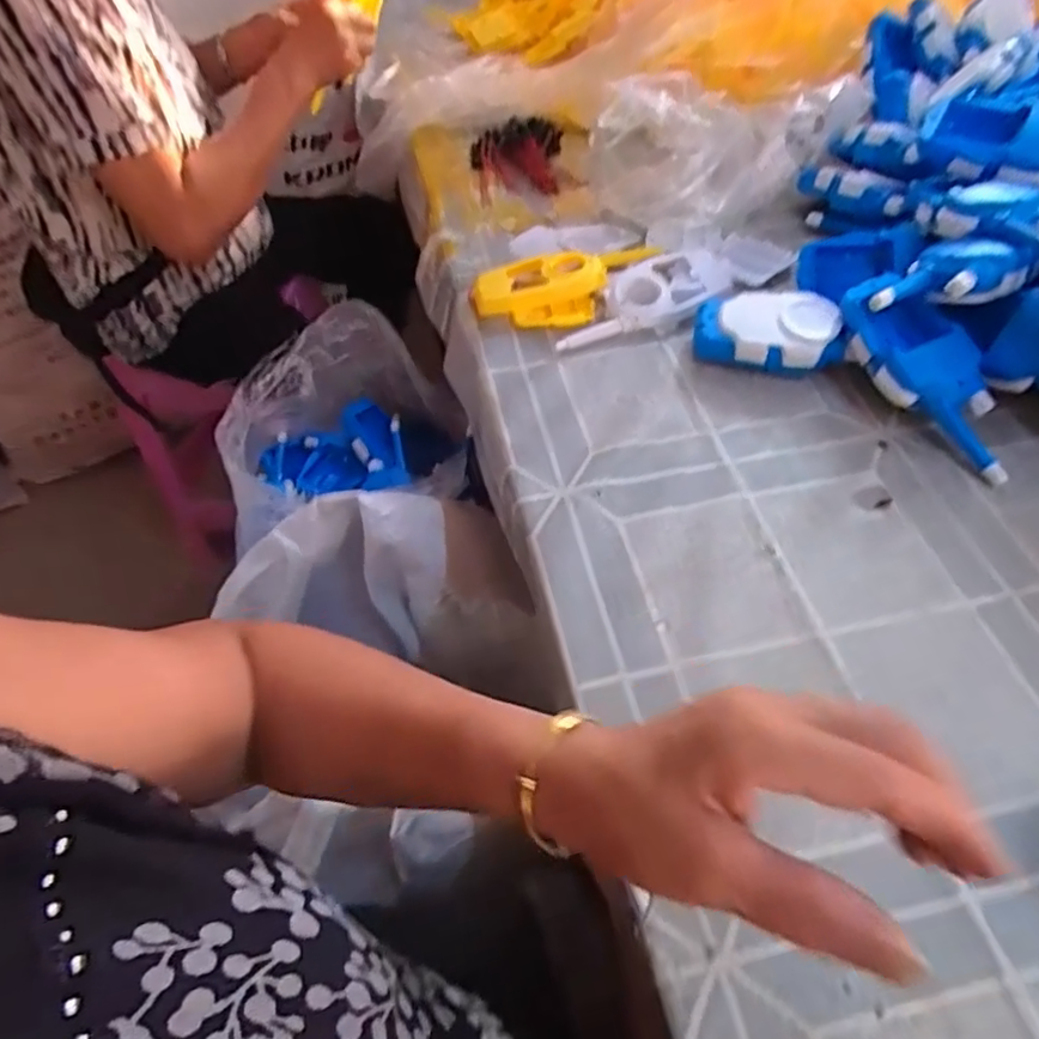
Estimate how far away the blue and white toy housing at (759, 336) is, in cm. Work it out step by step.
Endpoints: (692, 333), (842, 333)
Real size ≈ 11.6 cm
Size in pixels = 842 - 692 = 150 px
Focal length ≈ 690 px
Depth = focal length · real size / size in pixels = 690 · 11.6 / 150 = 53.4 cm
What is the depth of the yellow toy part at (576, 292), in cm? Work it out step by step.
Endpoints: (471, 303), (658, 249)
Real size ≈ 16.6 cm
Size in pixels = √((658 - 471)² + (303 - 249)²) = 195 px
Depth = focal length · real size / size in pixels = 690 · 16.6 / 195 = 58.7 cm
